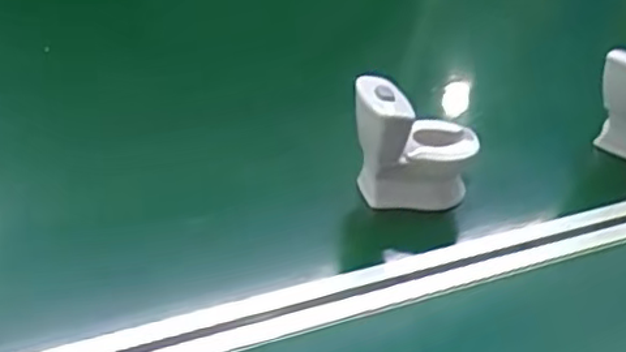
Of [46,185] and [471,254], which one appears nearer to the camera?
[471,254]

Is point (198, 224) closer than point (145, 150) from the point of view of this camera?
No

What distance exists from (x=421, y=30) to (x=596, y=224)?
1043 millimetres

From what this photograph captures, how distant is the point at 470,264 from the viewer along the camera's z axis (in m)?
0.55

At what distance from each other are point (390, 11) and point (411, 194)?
3.204 feet

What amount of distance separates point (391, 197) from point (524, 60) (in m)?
1.34

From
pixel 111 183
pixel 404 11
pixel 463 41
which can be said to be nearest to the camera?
pixel 111 183

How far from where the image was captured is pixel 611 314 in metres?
0.57

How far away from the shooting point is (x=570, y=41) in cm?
186.6

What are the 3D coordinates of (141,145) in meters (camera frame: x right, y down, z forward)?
(-0.316, -0.056, 1.365)

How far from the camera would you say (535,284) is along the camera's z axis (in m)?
0.56

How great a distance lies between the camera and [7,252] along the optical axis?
1.15m

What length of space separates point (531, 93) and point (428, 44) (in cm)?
42.0

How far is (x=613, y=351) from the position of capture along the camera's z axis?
0.58 meters

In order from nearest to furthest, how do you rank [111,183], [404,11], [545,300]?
[545,300], [111,183], [404,11]

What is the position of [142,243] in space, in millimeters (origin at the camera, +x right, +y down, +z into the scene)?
(-342, 135, 1487)

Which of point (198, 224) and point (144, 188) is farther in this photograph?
point (198, 224)

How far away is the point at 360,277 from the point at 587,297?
18.3cm

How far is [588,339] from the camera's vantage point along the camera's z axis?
0.57m

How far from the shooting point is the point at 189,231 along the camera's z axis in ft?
5.01

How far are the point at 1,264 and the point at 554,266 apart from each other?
868mm

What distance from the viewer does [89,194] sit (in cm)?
138.9

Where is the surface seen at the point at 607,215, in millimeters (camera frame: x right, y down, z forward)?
(240, 33, 610)
